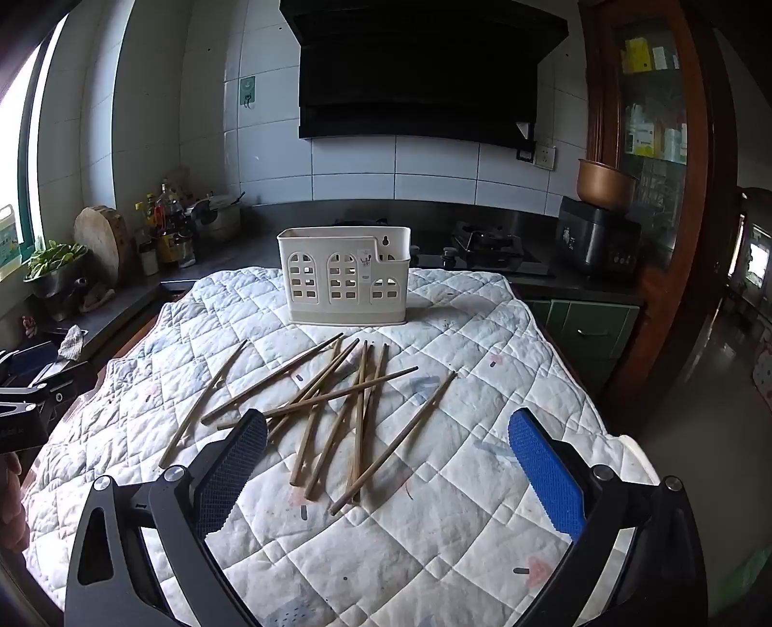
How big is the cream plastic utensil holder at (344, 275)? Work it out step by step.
True size ≈ 18.9 cm
Edge pixels: (283, 276), (407, 276)
Size in pixels = 407 − 283 = 124 px
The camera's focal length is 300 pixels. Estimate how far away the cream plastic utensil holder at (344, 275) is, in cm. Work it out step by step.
Distance from the camera = focal length × true size ÷ size in pixels = 300 × 18.9 ÷ 124 = 45.7 cm
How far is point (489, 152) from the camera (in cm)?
98.9
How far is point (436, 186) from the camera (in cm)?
108.2
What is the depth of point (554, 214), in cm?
110.2
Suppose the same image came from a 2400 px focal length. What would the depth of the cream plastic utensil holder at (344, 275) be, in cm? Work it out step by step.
Distance from the camera = focal length × true size ÷ size in pixels = 2400 × 18.9 ÷ 124 = 365.8 cm
